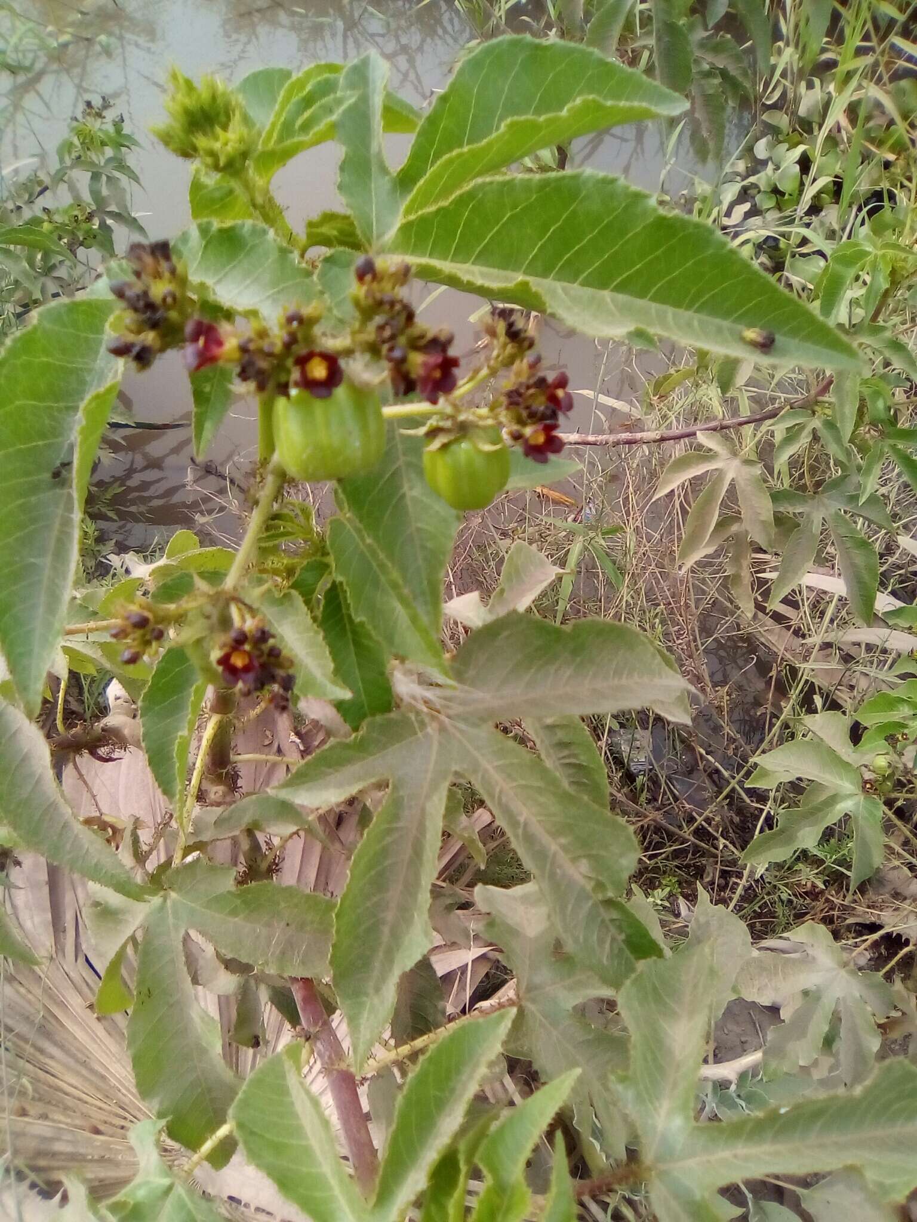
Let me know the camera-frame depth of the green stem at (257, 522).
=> 4.8 inches.
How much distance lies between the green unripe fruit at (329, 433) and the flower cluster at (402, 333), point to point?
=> 0.5 inches.
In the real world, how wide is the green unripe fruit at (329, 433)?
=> 0.5 inches.
